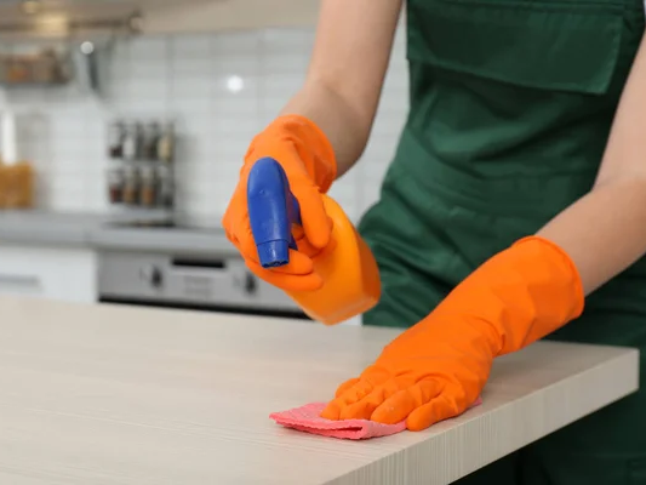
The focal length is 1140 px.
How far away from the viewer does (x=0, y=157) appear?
3485 mm

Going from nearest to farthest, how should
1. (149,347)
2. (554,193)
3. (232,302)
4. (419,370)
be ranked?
(419,370)
(149,347)
(554,193)
(232,302)

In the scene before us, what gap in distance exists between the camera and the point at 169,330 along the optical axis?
4.05ft

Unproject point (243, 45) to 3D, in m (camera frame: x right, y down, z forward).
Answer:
(-0.22, -0.53, 3.08)

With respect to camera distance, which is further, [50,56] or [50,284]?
[50,56]

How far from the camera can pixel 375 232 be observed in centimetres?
144

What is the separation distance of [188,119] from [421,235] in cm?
191

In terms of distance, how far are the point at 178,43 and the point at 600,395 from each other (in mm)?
2335

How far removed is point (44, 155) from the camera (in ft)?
11.3

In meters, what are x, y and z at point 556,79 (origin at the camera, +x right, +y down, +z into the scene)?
(0.27, -0.19, 1.32)

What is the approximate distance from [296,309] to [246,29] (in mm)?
899

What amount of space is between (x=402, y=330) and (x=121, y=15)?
2.10 m

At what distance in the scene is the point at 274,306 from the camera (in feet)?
8.21

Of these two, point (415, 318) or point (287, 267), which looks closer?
point (287, 267)

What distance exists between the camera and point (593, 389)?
1.04 m

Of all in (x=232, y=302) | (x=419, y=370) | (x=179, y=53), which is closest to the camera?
(x=419, y=370)

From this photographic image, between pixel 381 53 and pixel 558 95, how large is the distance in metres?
0.21

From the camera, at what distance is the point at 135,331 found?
122 centimetres

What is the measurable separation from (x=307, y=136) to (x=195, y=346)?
0.24 meters

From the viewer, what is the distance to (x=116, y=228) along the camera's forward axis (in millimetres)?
2677

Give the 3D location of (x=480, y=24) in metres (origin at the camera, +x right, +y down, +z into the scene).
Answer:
(0.19, -0.26, 1.36)

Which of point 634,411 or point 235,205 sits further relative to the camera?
point 634,411

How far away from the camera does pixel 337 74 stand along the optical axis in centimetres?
131
